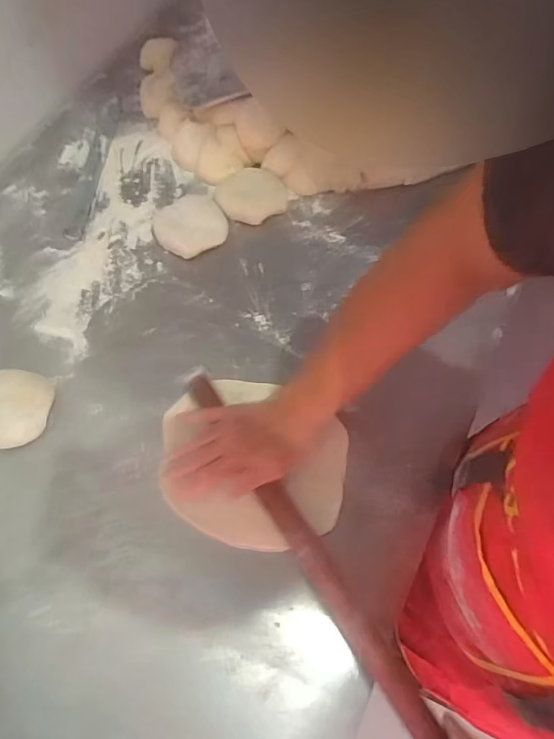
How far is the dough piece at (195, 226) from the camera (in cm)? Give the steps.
Opposite edges: (157, 243), (222, 211)
Real size ~ 10.3 cm
Size in the image = sqrt((222 - 157)**2 + (243 - 211)**2) = 72 px
Focal length ~ 430 px
Depth = focal length * real size / size in the image = 430 * 10.3 / 72 = 61.5 cm
